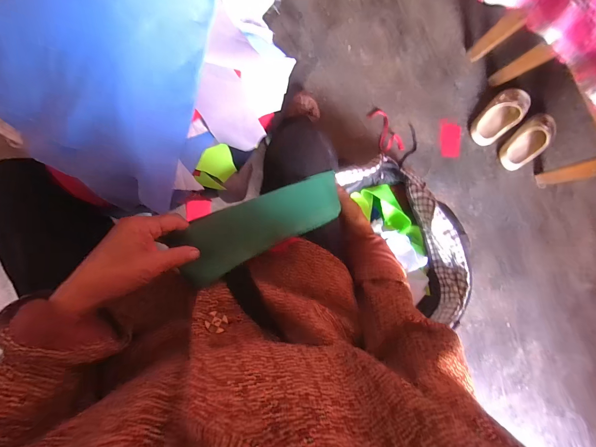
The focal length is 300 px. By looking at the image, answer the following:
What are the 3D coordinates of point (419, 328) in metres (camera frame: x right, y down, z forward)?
(0.151, 0.130, 0.371)

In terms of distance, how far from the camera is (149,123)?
289mm

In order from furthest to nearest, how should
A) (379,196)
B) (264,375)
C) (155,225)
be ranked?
(379,196), (155,225), (264,375)

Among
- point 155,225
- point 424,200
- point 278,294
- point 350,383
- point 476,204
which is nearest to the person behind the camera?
point 350,383

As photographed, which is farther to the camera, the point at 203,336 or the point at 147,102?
the point at 203,336

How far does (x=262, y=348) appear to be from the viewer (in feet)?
0.856

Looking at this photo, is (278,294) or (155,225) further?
(278,294)

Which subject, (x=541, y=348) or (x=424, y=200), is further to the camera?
(x=541, y=348)

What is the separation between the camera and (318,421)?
0.202 metres

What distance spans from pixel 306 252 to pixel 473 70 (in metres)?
0.903

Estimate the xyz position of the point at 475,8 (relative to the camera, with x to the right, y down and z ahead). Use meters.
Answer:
(0.543, -0.658, 0.916)

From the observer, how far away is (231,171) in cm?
40.9

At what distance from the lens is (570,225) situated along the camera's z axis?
961 mm

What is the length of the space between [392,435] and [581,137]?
1171mm

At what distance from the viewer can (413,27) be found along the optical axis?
2.983ft

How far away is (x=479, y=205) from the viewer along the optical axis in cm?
91.4

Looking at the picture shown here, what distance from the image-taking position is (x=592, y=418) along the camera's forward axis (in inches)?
37.15

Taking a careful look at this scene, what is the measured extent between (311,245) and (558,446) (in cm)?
116.9

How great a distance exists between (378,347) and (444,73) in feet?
2.897

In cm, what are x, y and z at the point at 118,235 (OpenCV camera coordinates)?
(-17.0, 1.2, 28.3)

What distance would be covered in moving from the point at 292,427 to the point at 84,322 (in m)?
0.214

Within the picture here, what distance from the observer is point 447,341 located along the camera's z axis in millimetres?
348

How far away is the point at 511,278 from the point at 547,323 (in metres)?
0.200
